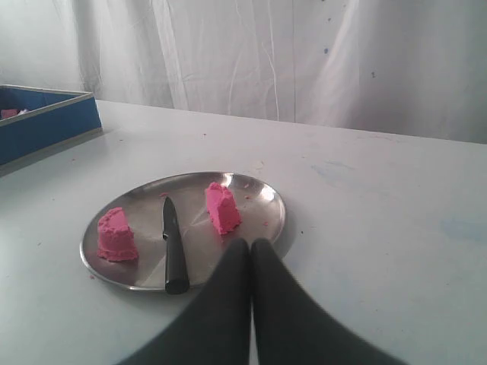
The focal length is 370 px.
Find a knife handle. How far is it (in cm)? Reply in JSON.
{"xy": [176, 271], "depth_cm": 37.6}
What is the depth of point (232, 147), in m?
0.70
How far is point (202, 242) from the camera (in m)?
0.44
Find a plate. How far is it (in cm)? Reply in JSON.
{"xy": [261, 207], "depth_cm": 49.2}
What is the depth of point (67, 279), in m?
0.42
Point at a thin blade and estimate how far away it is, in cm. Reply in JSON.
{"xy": [170, 217], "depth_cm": 47.0}
